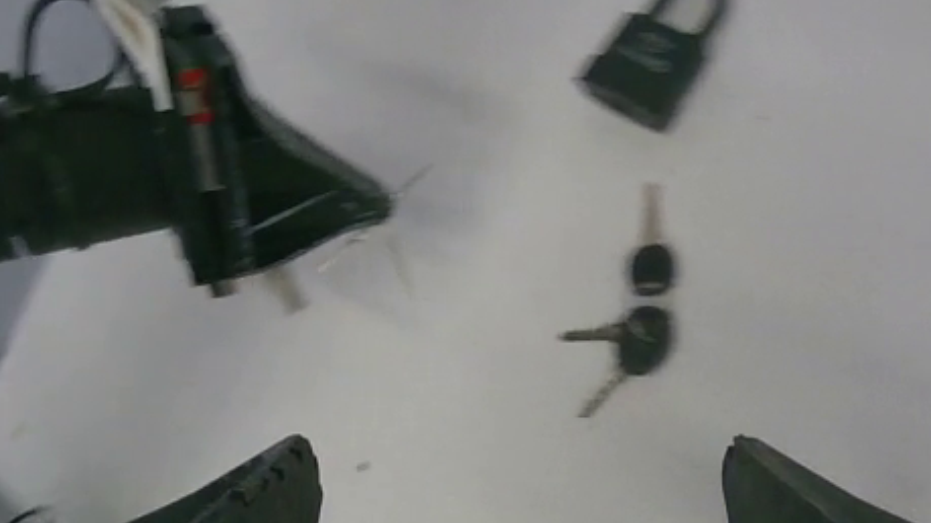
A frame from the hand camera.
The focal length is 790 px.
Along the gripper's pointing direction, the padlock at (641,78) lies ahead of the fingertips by 30.5 cm.
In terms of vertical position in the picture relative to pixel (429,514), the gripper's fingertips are further up.
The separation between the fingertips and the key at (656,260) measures 28.9 cm.
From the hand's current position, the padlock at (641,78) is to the right.
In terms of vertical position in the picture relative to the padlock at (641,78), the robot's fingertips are further down.
